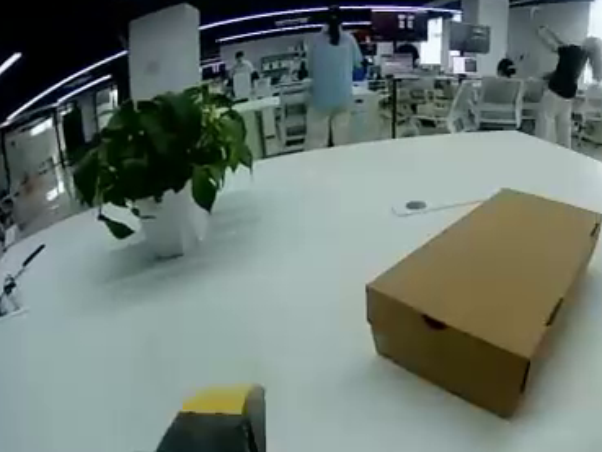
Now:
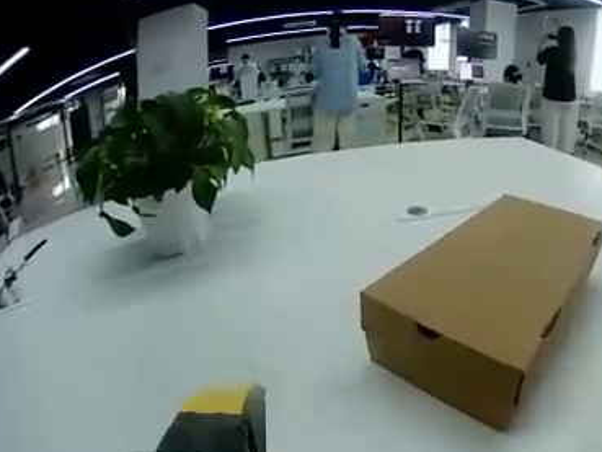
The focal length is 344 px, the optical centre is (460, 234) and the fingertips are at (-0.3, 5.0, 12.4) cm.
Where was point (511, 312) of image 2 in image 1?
[516, 302]
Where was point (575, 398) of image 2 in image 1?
[577, 387]
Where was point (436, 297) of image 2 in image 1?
[441, 289]
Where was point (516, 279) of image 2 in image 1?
[518, 270]
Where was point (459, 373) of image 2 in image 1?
[465, 363]
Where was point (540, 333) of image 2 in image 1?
[544, 322]
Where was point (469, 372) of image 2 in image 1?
[475, 362]
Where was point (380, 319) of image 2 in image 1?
[386, 311]
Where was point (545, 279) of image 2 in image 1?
[547, 270]
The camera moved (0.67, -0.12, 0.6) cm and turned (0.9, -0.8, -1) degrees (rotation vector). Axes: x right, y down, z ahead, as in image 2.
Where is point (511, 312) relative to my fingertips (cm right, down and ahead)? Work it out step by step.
Same point in image 1: (516, 302)
Lens distortion: small
Corrected for the turn = (516, 302) rotated by (-0.9, 0.8, 1) degrees = (520, 309)
Parallax in x = 520 - 511 = 9 px, too small to triangulate
Depth by eye ≈ 27.8 cm
Right of the camera ≈ 4.3 cm
Down from the camera ≈ 6.4 cm
From the fingertips = (right, down, depth) - fingertips = (4.3, 6.4, 27.8) - (-0.3, 5.0, 12.4) = (4.6, 1.4, 15.4) cm
Between the fingers? no
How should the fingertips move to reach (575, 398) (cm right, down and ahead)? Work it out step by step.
Same point in image 1: (577, 387)
Lens distortion: too large to triangulate
Depth by eye ≈ 29.8 cm
Right of the camera ≈ 11.3 cm
Down from the camera ≈ 16.2 cm
From the fingertips = (right, down, depth) - fingertips = (11.3, 16.2, 29.8) - (-0.3, 5.0, 12.4) = (11.6, 11.2, 17.4) cm
Between the fingers? no
